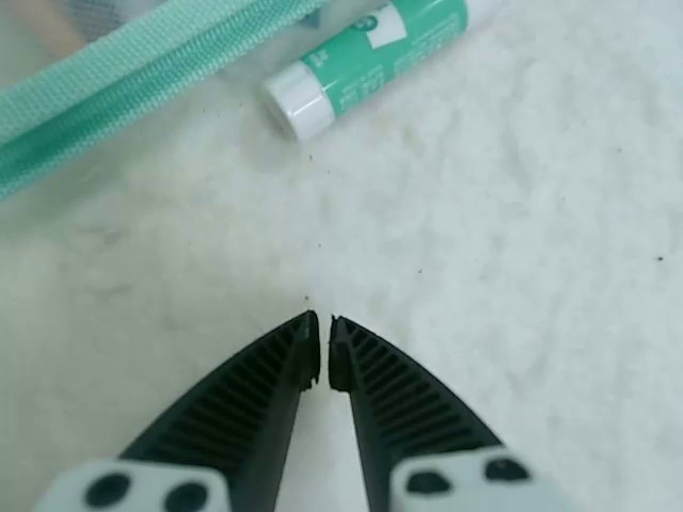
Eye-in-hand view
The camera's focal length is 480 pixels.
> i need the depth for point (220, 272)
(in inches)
5.4 in
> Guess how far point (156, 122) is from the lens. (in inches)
5.6 in
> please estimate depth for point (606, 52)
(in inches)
5.8 in
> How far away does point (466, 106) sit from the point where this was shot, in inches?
5.7 in
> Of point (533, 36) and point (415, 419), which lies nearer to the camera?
Point (415, 419)
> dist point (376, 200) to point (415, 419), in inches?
2.7 in
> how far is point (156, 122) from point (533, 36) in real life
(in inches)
4.6 in
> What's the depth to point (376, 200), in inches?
5.5 in
